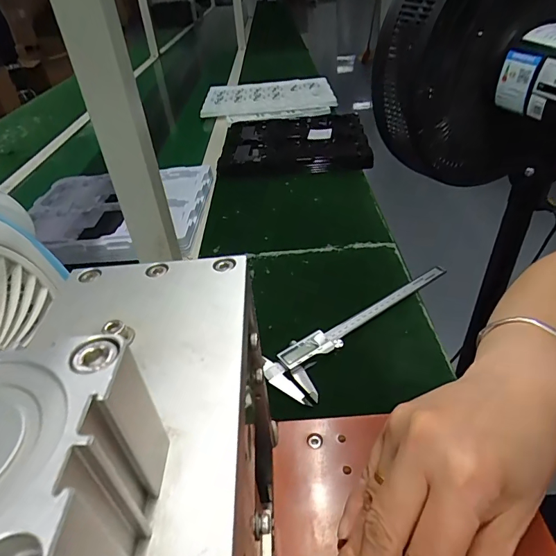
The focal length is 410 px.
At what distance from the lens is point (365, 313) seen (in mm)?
493

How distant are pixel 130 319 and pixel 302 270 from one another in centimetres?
44.7

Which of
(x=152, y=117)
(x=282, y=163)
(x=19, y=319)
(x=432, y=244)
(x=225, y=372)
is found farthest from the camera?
(x=152, y=117)

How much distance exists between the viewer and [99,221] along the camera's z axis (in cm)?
68.1

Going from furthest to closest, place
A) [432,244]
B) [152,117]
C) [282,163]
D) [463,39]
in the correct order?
[152,117] → [432,244] → [282,163] → [463,39]

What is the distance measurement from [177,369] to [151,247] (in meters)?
0.360

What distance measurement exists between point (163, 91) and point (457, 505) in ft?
7.763

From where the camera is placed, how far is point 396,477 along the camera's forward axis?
178mm

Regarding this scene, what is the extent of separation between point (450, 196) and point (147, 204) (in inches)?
26.14

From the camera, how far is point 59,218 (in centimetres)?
70.4

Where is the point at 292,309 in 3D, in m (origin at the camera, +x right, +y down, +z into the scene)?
(0.020, 0.043, 0.569)

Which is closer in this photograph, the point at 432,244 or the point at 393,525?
the point at 393,525

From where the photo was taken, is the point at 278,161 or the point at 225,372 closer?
the point at 225,372

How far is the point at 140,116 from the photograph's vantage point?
0.413 meters

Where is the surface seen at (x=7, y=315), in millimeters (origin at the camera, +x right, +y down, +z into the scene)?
(-200, 28, 307)

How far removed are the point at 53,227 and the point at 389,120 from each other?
54.8 cm

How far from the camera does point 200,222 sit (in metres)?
0.688

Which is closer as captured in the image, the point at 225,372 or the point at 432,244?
the point at 225,372

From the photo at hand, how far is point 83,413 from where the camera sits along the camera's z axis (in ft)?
0.253

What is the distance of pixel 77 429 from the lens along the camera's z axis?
7.4 centimetres

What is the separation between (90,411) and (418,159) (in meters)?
0.614

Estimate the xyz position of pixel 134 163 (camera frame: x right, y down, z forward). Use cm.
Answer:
(-14.4, -11.5, 41.4)

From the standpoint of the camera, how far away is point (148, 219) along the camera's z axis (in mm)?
454
